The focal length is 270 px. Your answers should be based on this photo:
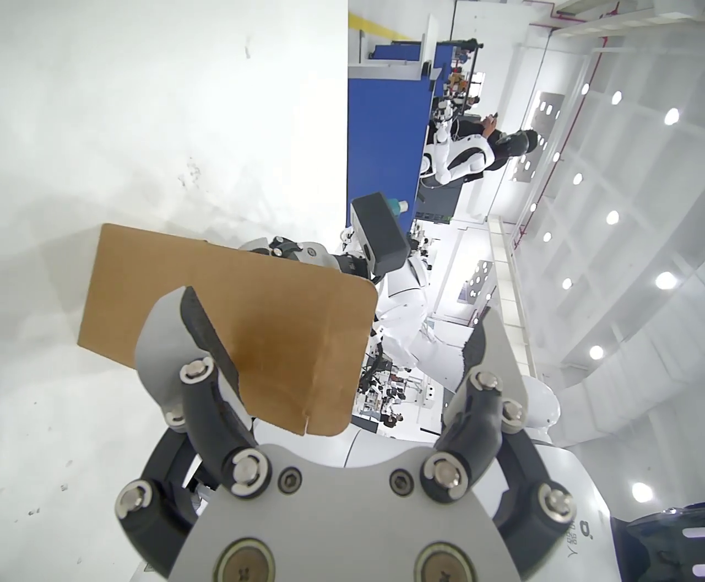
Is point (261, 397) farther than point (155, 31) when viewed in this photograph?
No

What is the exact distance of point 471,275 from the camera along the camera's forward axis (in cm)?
705.0

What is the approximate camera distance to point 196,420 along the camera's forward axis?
65 mm

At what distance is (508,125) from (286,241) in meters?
8.107

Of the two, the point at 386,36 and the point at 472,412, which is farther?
the point at 386,36

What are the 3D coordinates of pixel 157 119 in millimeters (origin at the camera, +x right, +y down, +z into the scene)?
(-130, -125, 175)

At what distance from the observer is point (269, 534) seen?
0.168 ft

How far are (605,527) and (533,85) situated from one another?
8305mm

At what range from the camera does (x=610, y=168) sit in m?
5.022

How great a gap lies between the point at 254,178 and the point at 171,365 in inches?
10.55

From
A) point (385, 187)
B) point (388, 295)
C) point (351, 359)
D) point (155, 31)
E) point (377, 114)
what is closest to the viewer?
point (351, 359)

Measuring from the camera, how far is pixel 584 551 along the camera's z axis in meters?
0.282

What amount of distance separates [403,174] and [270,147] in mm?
896

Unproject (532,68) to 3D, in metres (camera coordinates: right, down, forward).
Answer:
(4.185, -5.090, 5.361)

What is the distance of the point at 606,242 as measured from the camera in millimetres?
5114

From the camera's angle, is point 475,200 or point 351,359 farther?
point 475,200

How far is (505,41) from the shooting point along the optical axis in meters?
5.199

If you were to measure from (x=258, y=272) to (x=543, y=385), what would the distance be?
25.46 inches

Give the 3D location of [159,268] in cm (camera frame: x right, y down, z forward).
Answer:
(-10.3, -1.6, 14.4)

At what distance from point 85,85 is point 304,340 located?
0.608ft

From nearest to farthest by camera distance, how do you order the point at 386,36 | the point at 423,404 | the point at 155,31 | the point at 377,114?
1. the point at 155,31
2. the point at 377,114
3. the point at 386,36
4. the point at 423,404

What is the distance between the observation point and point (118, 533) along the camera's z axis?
0.672 feet

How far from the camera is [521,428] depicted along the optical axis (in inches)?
2.99
